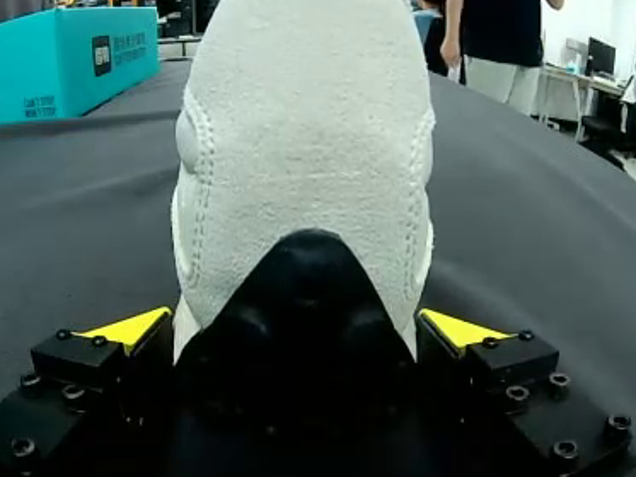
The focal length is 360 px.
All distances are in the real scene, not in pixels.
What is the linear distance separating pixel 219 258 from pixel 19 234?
0.176m

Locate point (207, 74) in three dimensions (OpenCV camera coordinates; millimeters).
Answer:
(-25, -37, 72)

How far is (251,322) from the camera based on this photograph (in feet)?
0.237

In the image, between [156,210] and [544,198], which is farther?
[544,198]

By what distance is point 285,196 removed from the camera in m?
0.076

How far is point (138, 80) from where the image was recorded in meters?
0.524

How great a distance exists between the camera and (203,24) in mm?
2246

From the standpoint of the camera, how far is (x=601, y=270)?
17.0 centimetres

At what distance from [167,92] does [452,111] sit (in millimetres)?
416

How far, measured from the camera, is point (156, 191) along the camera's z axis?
22.0 cm

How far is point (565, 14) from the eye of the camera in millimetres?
2737

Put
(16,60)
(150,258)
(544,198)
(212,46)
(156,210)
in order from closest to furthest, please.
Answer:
1. (212,46)
2. (150,258)
3. (156,210)
4. (544,198)
5. (16,60)

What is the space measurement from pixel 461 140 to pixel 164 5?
2.290m

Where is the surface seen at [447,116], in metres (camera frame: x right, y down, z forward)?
(0.171, -0.153, 0.429)

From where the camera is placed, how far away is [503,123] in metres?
0.431

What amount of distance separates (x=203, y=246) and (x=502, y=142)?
1.247 ft

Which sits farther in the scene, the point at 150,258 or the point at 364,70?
the point at 150,258

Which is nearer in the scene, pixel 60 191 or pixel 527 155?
pixel 60 191

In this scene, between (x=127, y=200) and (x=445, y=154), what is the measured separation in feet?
0.879

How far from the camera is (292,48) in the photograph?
0.070 m

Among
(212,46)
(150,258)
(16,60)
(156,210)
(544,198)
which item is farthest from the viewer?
(16,60)

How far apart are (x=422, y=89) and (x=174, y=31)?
2.832 meters

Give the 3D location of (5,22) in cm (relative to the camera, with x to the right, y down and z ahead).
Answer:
(-36.8, -23.4, 24.2)
